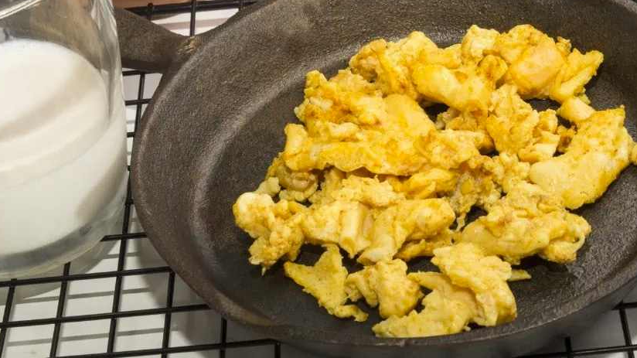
20cm of clearance, enough for the scrambled egg @ (x=437, y=176)? -> Yes
Using depth, how far is the skillet handle @ (x=149, y=43) from the black pan rim @ (x=470, y=335) in centimetres? -> 15cm
